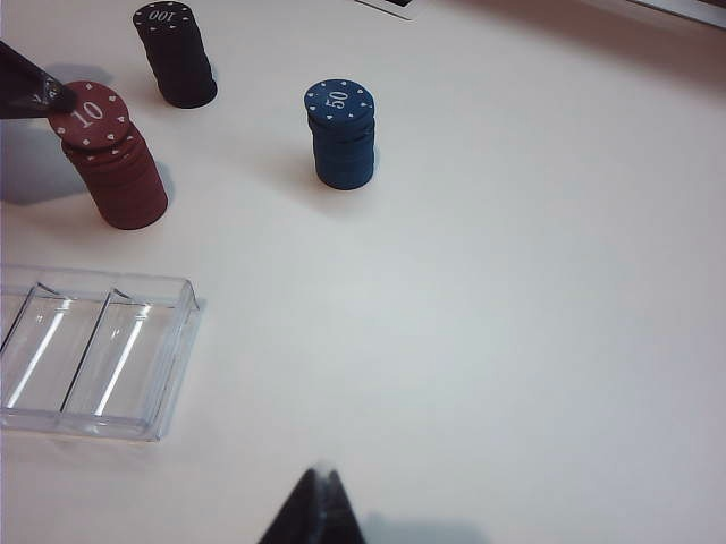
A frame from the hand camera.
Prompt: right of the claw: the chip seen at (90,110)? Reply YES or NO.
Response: NO

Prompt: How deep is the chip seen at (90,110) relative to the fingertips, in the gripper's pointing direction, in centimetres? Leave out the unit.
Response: 21.5

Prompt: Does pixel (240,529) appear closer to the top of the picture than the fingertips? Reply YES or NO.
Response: NO

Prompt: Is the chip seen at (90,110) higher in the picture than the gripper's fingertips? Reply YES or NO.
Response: YES

